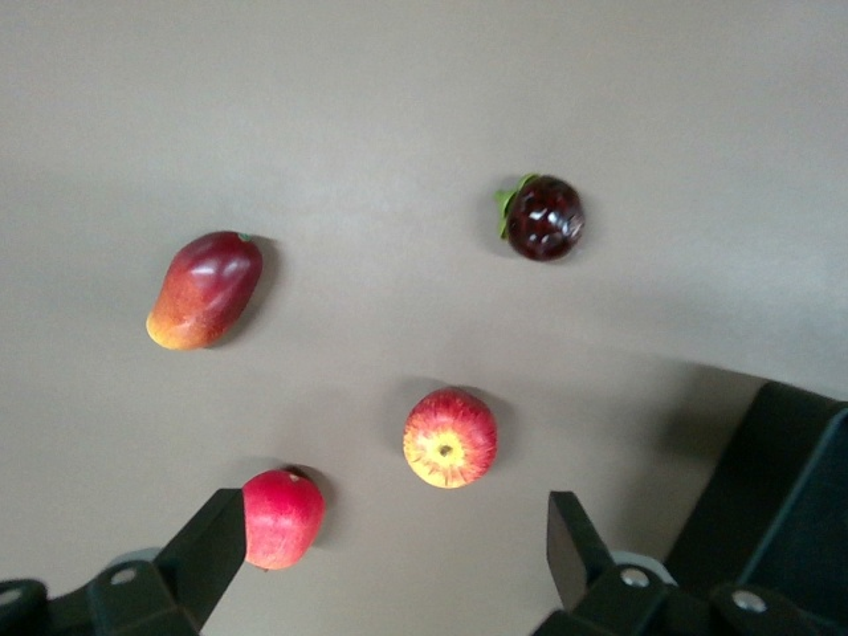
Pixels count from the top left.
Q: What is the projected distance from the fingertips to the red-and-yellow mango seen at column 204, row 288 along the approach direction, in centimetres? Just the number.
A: 24.5
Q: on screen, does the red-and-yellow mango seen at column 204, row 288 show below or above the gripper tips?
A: above
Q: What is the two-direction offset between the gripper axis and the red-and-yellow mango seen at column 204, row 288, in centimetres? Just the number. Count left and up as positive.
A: 16.6, 6.9
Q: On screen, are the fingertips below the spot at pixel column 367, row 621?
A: no
